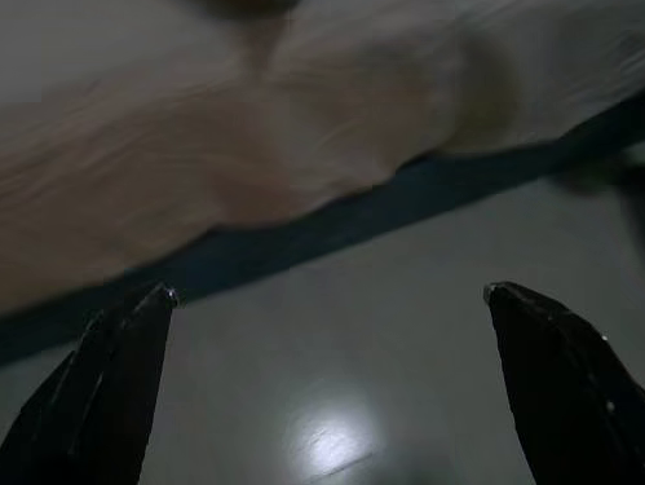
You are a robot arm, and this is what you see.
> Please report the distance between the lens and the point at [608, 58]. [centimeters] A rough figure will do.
About 62 cm.
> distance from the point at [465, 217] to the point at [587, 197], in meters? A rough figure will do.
About 0.22 m.
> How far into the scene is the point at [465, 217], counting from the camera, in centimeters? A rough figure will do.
About 88 cm.
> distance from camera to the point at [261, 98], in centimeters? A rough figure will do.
About 44 cm.
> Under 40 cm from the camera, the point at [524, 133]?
No.
